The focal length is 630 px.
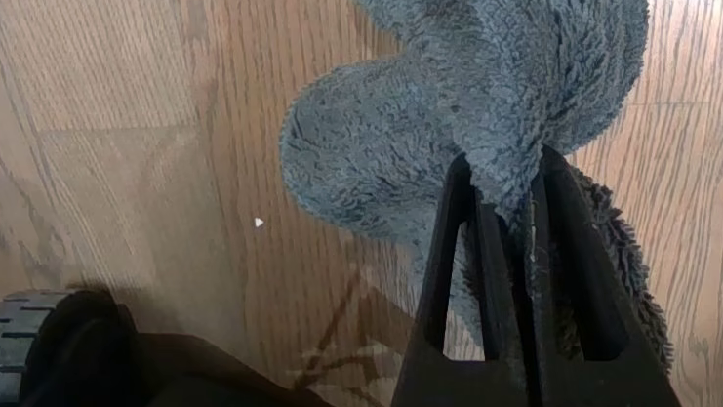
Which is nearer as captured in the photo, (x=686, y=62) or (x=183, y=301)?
(x=686, y=62)

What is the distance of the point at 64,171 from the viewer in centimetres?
53.6

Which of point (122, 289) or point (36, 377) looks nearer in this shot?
point (36, 377)

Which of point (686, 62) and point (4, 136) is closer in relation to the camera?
point (686, 62)

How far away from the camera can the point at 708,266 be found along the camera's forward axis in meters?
0.490

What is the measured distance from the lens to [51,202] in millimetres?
551

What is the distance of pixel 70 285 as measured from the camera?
58.7 centimetres

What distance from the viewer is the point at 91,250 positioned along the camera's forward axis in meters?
0.567

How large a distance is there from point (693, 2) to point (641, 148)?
11.2cm

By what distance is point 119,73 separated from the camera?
0.492m

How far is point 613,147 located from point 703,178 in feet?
0.256

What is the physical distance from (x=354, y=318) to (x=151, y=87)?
9.78 inches

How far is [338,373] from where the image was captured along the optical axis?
0.587m

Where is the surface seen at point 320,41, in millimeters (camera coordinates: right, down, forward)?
(-28, -115, 456)

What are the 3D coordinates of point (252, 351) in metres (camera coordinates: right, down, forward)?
(-0.096, 0.134, 0.591)

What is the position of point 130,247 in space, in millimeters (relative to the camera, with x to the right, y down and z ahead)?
(-190, 37, 560)

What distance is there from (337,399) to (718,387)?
1.170ft

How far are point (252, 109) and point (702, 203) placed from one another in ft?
1.179

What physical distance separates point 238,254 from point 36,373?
16.1 cm

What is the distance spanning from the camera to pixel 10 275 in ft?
1.937

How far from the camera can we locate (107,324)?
54.7 cm
